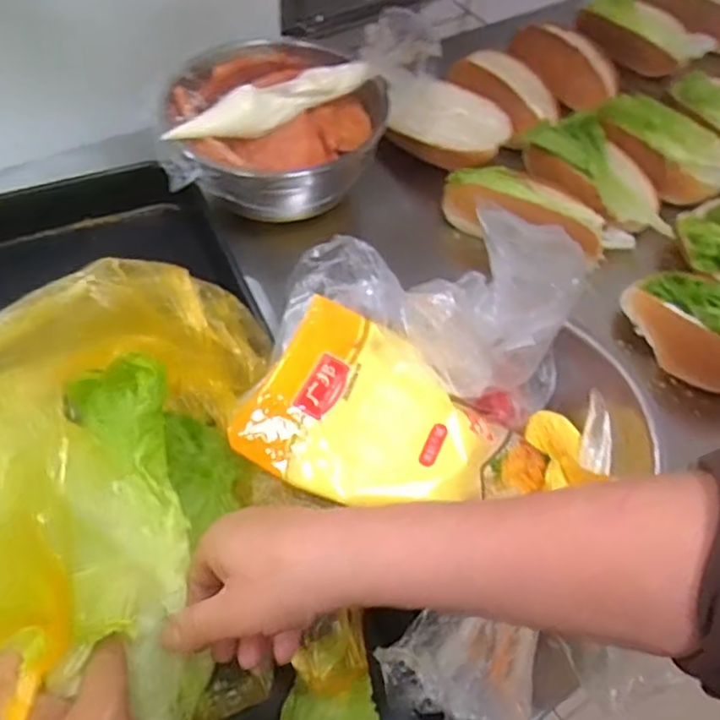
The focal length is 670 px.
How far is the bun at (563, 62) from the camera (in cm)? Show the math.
Edges: (526, 26), (603, 103)
Actual size: about 13.5 cm
Apparent size = sqrt((603 - 526)^2 + (103 - 26)^2) = 109 px
Distance from the camera = focal length * actual size / apparent size = 670 * 13.5 / 109 = 83.0 cm
